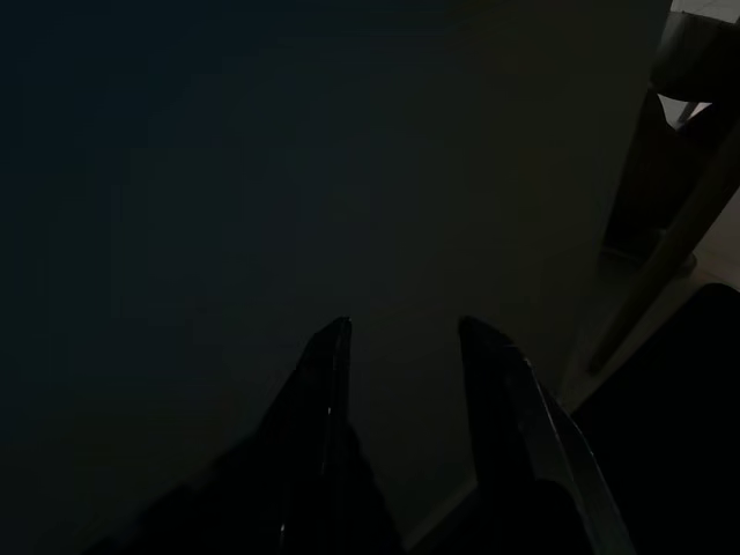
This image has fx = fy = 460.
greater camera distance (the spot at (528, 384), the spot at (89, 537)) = the spot at (89, 537)
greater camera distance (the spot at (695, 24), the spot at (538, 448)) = the spot at (695, 24)
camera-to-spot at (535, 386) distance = 8 cm
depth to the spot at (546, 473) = 7 cm
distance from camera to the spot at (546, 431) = 7 cm
